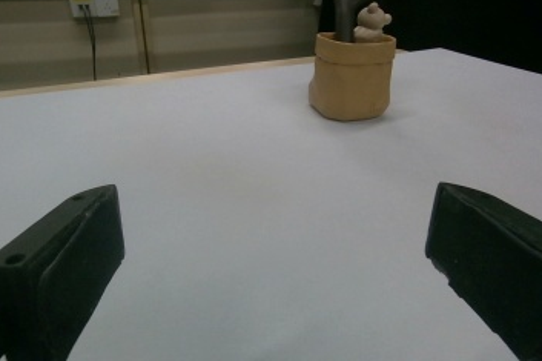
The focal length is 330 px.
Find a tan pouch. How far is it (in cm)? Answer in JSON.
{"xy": [350, 82], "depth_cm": 32.0}
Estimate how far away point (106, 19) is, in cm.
130.1
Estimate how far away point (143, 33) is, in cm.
139.6
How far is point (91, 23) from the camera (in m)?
1.283
